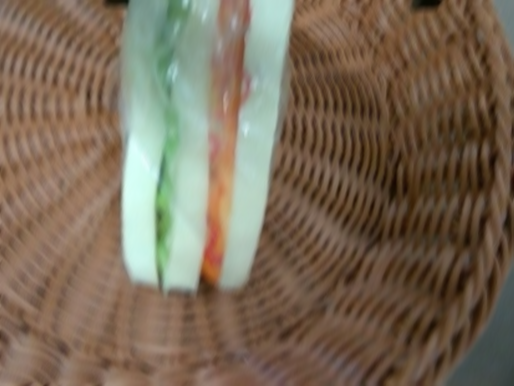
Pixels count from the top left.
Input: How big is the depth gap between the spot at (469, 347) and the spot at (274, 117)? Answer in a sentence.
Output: Depth difference is 1.1 in.
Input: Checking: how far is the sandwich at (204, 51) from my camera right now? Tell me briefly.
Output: About 5.6 in.
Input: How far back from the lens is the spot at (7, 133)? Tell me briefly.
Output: Roughly 7.8 in.
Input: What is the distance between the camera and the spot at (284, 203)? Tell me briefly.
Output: 8.7 in, roughly.
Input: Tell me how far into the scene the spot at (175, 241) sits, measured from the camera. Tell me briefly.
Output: Roughly 7.0 in from the viewpoint.
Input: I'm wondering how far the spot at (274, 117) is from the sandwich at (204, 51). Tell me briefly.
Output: Around 1.2 in.
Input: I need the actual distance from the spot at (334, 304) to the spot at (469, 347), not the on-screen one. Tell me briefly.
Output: Around 2.2 in.
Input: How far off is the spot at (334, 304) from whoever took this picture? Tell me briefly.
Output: 8.5 in from the camera.
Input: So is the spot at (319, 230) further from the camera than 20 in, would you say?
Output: No
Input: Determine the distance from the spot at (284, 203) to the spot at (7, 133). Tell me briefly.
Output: Just about 4.9 in.
